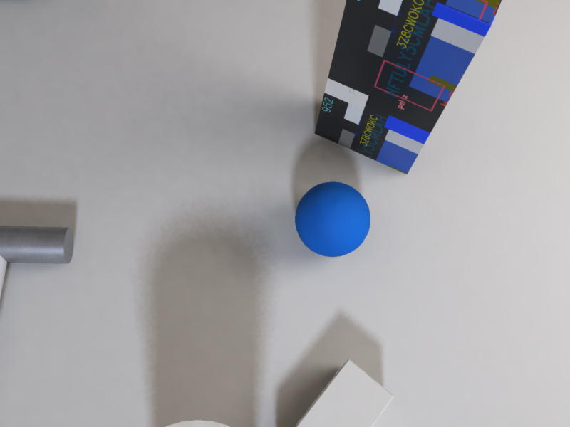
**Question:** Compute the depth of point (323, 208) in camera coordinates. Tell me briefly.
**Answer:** The range from the camera to point (323, 208) is 43.5 centimeters.

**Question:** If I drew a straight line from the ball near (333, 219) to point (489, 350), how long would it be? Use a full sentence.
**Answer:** In the real scene, the ball near (333, 219) and point (489, 350) are separated by 15.7 centimeters, point to point.

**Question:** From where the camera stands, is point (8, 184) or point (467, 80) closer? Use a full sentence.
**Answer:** The nearer to the camera, of point (8, 184) and point (467, 80), is point (8, 184).

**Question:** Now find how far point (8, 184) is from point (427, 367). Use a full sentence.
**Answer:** A straight line from point (427, 367) to point (8, 184) would be 35.1 centimeters long.

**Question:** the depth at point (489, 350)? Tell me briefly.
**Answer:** Point (489, 350) appears at a camera distance of 45.9 centimeters.

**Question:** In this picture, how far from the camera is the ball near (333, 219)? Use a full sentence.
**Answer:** The camera sees the ball near (333, 219) at a depth of 43.3 centimeters.

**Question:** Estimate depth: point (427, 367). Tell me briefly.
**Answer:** In camera coordinates, point (427, 367) has a depth of 45.0 centimeters.

